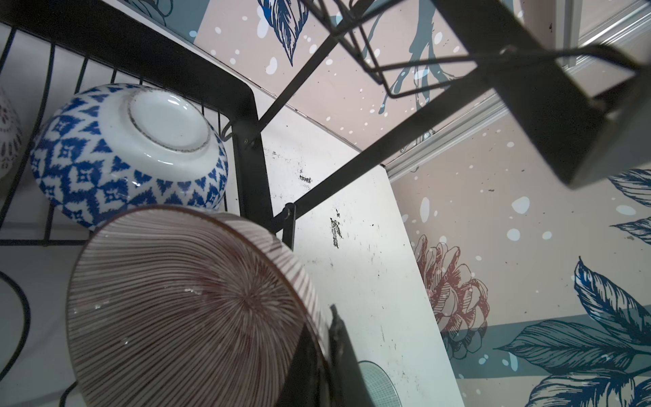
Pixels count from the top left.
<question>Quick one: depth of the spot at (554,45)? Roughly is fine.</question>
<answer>Somewhere near 43 cm.</answer>
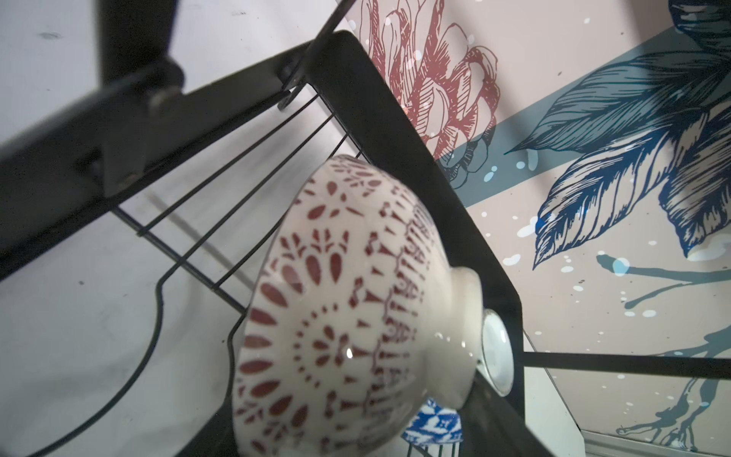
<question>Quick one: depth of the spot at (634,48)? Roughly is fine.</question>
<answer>Somewhere near 25 cm.</answer>
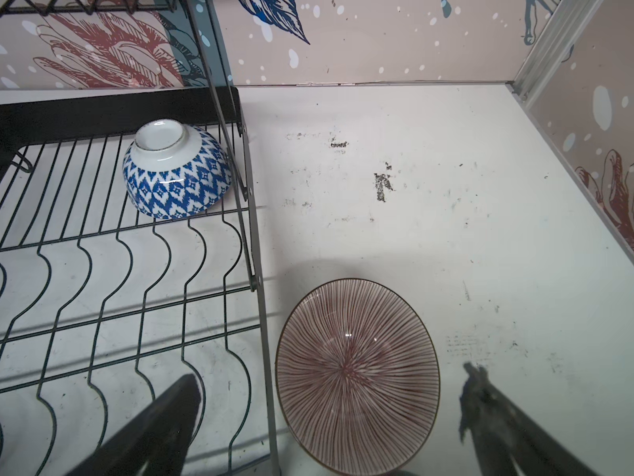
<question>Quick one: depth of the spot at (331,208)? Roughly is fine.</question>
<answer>Somewhere near 34 cm.</answer>
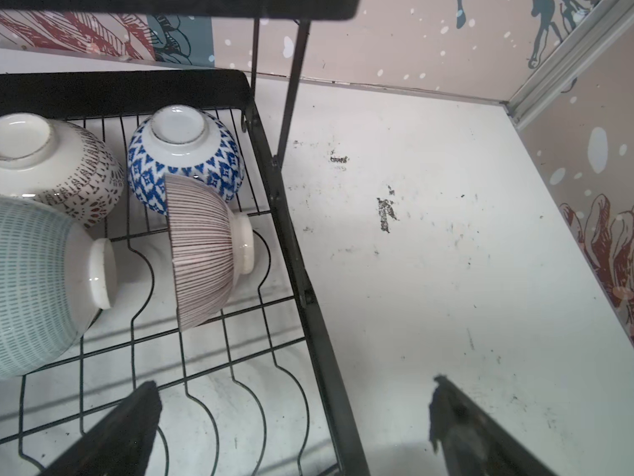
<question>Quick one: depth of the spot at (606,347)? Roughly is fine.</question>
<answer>Somewhere near 36 cm.</answer>
